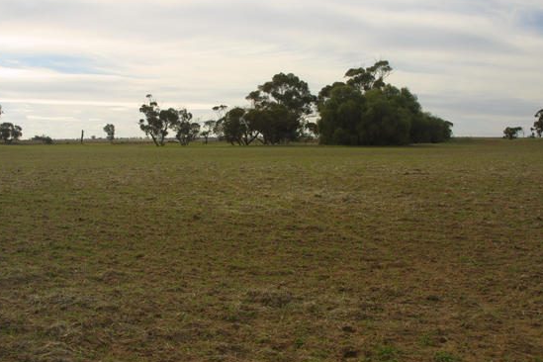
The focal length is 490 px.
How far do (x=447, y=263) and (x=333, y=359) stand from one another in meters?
4.89

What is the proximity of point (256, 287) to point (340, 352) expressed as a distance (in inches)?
102

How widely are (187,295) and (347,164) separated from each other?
2412 cm

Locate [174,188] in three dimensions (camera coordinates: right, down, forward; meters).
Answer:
(-3.91, 0.30, 19.65)

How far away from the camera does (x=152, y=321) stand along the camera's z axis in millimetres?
6719

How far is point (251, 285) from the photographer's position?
330 inches

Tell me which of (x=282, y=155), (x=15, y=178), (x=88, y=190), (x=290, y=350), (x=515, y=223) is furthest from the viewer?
(x=282, y=155)

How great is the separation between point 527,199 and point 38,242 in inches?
564

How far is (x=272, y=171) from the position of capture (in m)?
26.5

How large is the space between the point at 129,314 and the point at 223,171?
66.4 ft

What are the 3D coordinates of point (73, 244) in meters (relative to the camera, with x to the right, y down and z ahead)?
(-4.36, 1.41, 10.71)

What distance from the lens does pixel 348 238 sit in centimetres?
1164

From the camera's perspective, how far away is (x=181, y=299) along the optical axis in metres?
7.62

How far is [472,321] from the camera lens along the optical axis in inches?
274

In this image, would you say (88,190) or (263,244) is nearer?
(263,244)

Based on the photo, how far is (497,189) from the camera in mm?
17714

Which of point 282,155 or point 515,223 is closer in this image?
point 515,223

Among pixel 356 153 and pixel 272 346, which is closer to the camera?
pixel 272 346

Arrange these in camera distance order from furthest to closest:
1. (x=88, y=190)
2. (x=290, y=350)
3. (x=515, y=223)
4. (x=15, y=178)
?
(x=15, y=178) > (x=88, y=190) > (x=515, y=223) > (x=290, y=350)

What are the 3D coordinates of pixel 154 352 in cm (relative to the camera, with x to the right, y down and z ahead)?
(-141, 208, 587)

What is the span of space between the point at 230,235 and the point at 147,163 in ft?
78.0

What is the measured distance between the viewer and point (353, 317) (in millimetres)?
7030

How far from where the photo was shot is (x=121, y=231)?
12.1 m
